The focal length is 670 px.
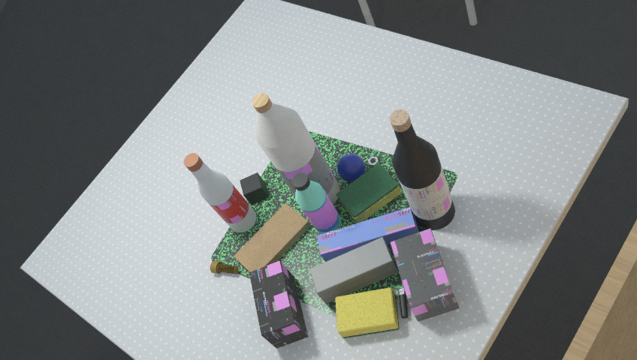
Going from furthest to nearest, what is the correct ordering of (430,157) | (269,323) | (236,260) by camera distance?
(236,260) > (269,323) > (430,157)

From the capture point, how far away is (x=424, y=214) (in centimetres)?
119.1

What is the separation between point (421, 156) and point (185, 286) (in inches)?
22.65

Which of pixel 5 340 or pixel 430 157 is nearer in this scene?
pixel 430 157

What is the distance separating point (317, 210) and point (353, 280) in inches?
5.69

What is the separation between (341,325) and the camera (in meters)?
1.163

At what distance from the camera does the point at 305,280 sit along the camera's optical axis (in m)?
1.270

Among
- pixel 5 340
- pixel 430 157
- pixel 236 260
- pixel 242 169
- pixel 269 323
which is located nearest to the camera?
pixel 430 157

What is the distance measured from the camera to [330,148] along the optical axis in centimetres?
141.8

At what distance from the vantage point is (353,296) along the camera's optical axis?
1.184 metres

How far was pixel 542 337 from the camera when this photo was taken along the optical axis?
6.049 feet

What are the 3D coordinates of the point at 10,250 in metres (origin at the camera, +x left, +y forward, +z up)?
(1.236, 2.685, -0.285)

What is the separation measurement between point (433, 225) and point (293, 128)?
12.37 inches

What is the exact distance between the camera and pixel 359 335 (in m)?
1.174

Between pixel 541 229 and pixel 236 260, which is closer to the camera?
pixel 541 229

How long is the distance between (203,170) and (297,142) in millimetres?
188

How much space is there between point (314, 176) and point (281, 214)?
137 mm

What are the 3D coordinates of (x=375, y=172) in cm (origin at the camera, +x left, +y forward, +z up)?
(-11.2, 130.8, 1.4)

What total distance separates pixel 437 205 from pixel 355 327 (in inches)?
10.05

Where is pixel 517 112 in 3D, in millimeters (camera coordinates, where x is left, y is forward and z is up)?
(-392, 1315, 132)

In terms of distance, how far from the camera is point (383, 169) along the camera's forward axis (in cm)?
130.7

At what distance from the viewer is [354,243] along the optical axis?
1.232 metres

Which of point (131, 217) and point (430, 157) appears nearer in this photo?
point (430, 157)
